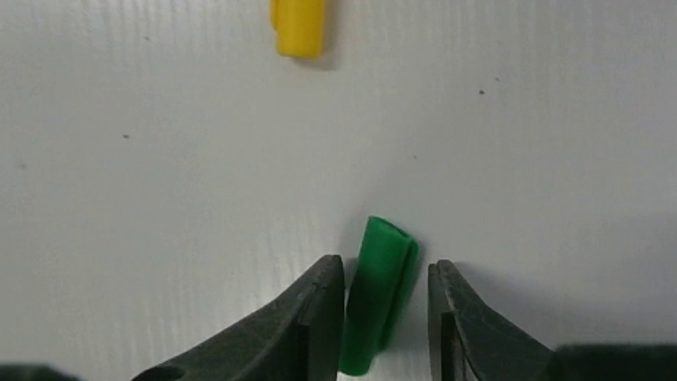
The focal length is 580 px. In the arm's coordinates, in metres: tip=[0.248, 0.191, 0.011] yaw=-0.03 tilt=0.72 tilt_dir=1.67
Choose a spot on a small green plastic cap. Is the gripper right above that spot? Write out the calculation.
Small green plastic cap: at (389, 255)
Where the gripper would land: (396, 266)
Error right in the image ≈ -0.001 m
Error up in the image ≈ 0.005 m
Image right, in the arm's axes = (cos(yaw), sin(yaw)) = (cos(-0.03), sin(-0.03)) = (1.000, -0.030)
Image up, in the arm's axes = (-sin(yaw), cos(yaw)) = (0.030, 1.000)
Move = error right · image right + error up · image up = -0.001 · (1.000, -0.030) + 0.005 · (0.030, 1.000) = (-0.001, 0.005) m
New position = tip + move = (0.248, 0.191) + (-0.001, 0.005) = (0.247, 0.196) m
Length of the move = √((-0.001)² + 0.005²) = 0.005 m
Lined up (within 0.02 m)? 0.005 < 0.02, so yes
